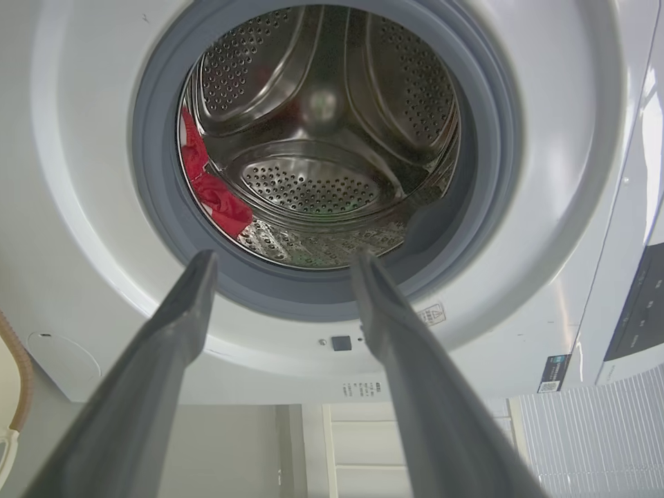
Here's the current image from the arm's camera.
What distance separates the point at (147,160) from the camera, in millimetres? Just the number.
305
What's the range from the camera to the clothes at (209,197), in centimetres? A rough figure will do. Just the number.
48
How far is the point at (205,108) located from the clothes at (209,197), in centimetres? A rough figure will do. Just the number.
27
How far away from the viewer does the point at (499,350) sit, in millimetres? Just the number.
399
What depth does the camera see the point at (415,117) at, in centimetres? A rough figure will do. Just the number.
65
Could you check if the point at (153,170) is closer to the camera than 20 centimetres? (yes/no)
No.
